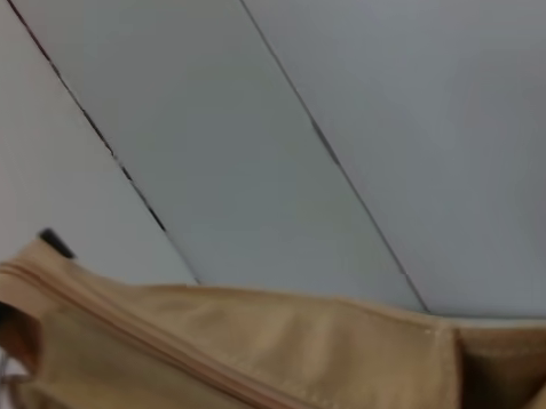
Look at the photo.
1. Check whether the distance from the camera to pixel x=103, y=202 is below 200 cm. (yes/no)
yes
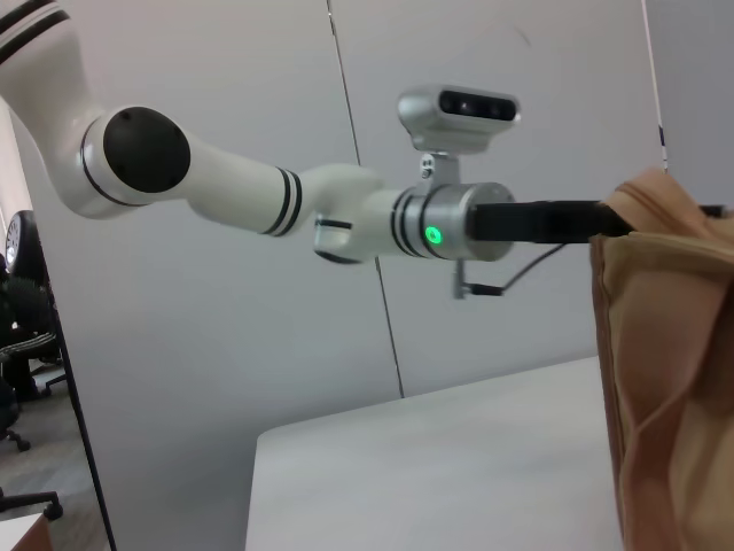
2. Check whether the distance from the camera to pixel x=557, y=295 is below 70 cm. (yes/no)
no
